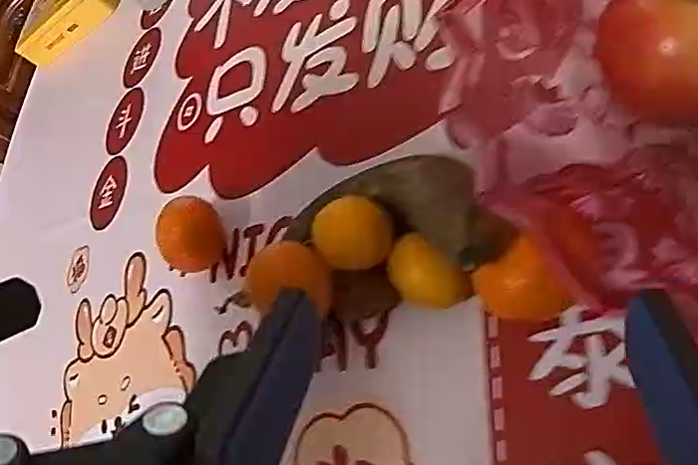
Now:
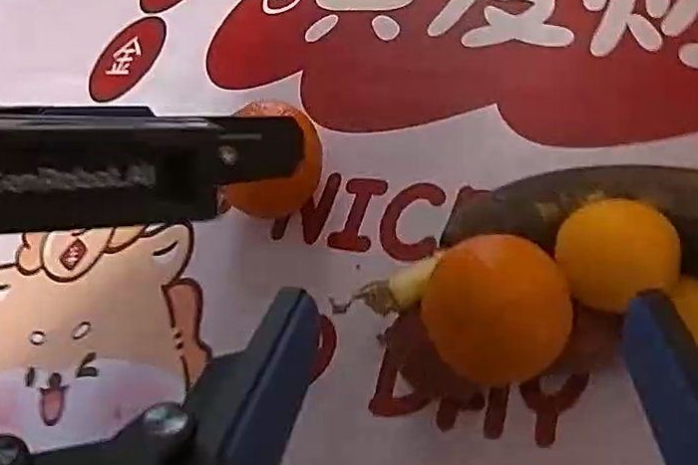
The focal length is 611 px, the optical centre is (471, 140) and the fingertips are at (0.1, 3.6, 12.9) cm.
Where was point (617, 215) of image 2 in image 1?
[339, 207]
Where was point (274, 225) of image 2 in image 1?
[211, 273]
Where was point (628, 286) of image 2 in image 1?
[352, 251]
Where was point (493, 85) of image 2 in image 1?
[313, 134]
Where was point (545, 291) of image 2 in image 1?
[298, 269]
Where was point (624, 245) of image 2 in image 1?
[346, 225]
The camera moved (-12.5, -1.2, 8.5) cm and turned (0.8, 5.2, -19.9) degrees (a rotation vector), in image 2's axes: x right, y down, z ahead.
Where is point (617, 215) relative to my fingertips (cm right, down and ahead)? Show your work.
Same point in image 1: (339, 207)
Lens distortion: small
Without the rotation = (339, 207) rotated by (-0.8, -5.2, 19.9) degrees = (264, 157)
Disparity in x = 264 - 617 = -353 px
Pixels from centre = 264 - 471 = -207 px
Depth = (focal length * move right - pixels from centre * move ahead) / disparity = (611 * (-12.5) - (-207) * 8.5) / (-353) = (-7637.5 - (-1759.5)) / (-353) = -5878 / (-353) = 16.7 cm
Right of the camera = (x - centre x) * depth / focal length = (617 - 471) * 16.7 / 611 = 4.0 cm
Down from the camera = (y - centre y) * depth / focal length = (215 - 140) * 16.7 / 611 = 2.0 cm
From the fingertips = (right, down, depth) - fingertips = (4.0, 2.0, 16.7) - (0.1, 3.6, 12.9) = (3.9, -1.6, 3.8) cm
Would closing now pinch that exact spot? no
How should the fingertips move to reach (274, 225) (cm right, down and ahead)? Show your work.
Same point in image 1: (211, 273)
Lens distortion: too large to triangulate
Estimated depth: about 23.5 cm
Right of the camera: about -7.9 cm
Down from the camera: about 3.4 cm
From the fingertips = (right, down, depth) - fingertips = (-7.9, 3.4, 23.5) - (0.1, 3.6, 12.9) = (-8.0, -0.2, 10.6) cm
Would closing now pinch that exact spot? no
